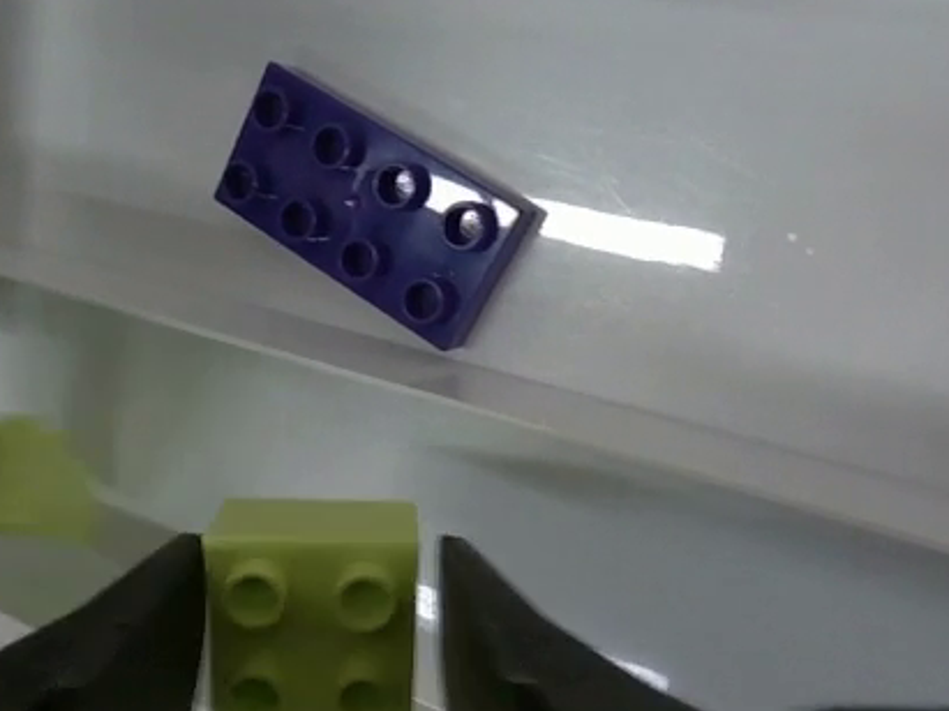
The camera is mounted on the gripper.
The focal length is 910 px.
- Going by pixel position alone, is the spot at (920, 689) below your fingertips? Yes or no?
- Yes.
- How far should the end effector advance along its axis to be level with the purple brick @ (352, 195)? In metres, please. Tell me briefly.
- I'd say 0.072 m.
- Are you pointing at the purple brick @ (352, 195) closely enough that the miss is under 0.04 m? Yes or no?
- Yes.
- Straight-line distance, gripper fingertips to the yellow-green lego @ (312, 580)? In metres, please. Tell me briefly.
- About 0.019 m from the yellow-green lego @ (312, 580).
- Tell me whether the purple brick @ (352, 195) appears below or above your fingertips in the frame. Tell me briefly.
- In the frame, the purple brick @ (352, 195) is above the fingertips.
